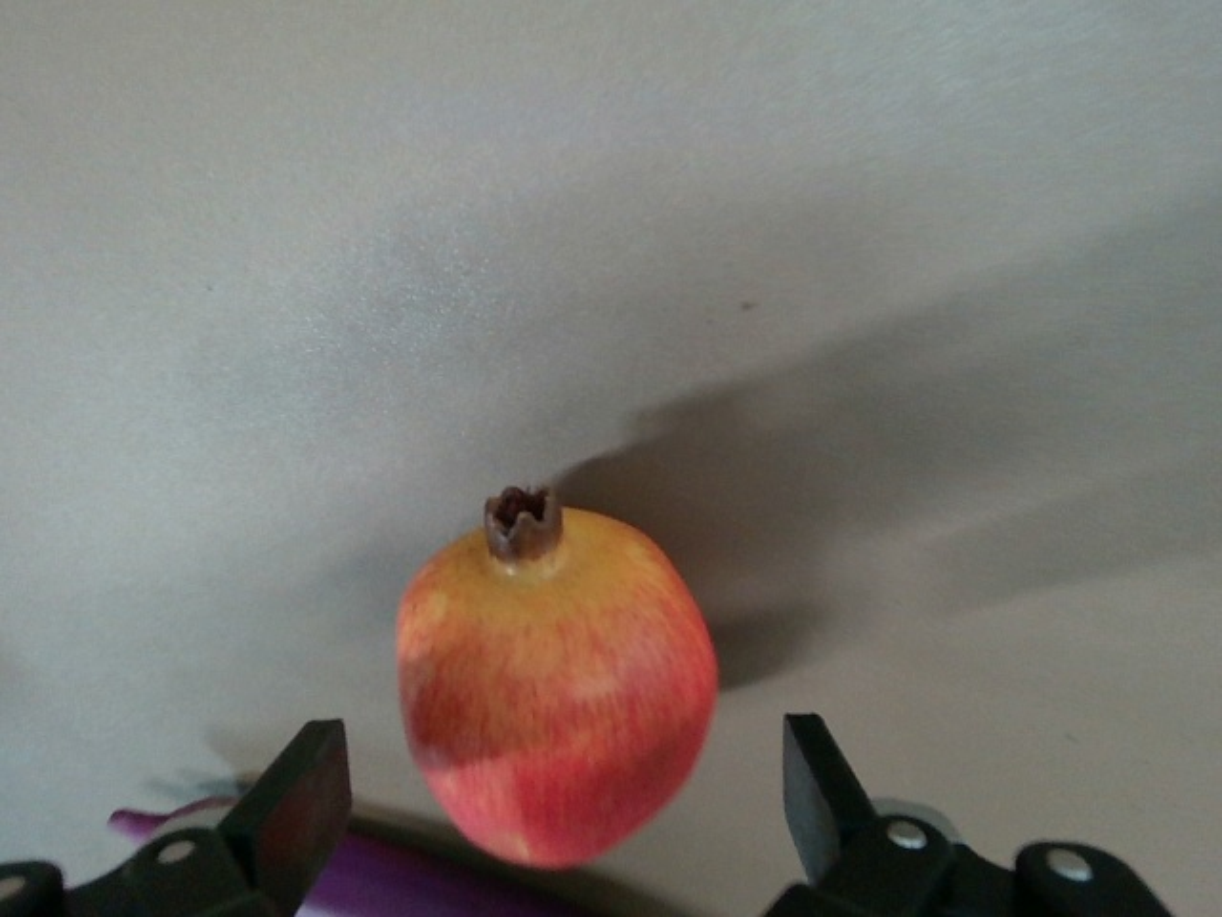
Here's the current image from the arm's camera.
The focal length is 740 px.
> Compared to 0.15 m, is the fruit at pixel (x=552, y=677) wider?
no
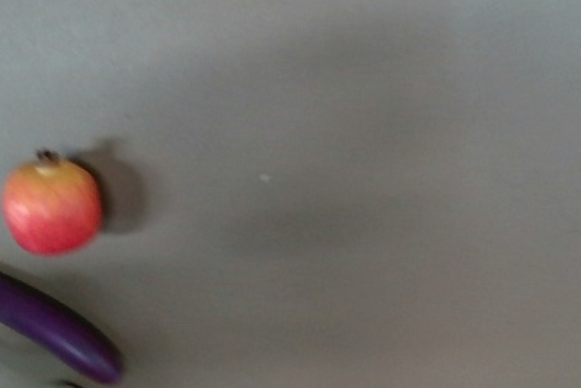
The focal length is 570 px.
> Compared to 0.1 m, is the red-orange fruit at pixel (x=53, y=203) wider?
no
